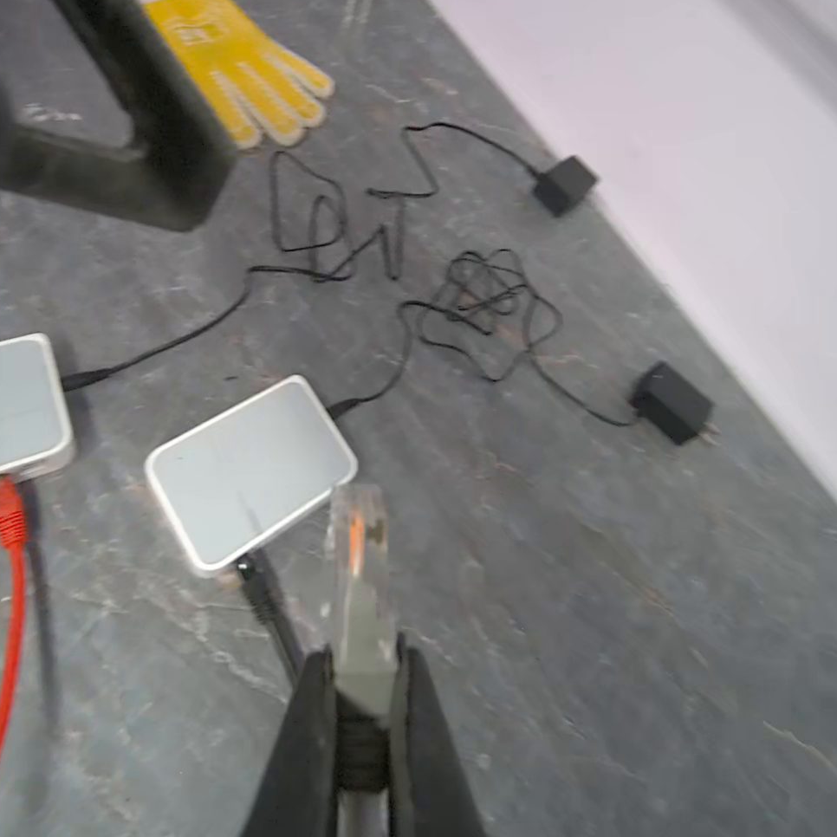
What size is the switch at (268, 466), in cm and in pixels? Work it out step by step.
Actual size ≈ 10.7 cm
Opposite edges: (167, 522), (338, 429)
Apparent size = √((338 - 167)² + (522 - 429)²) = 195 px
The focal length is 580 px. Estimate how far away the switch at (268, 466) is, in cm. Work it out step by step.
Distance from the camera = focal length · actual size / apparent size = 580 · 10.7 / 195 = 31.8 cm
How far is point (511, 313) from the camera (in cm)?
46.5
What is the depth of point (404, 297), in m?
0.443
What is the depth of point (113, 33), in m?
0.087
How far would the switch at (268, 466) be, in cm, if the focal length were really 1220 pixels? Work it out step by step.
Distance from the camera = focal length · actual size / apparent size = 1220 · 10.7 / 195 = 66.9 cm
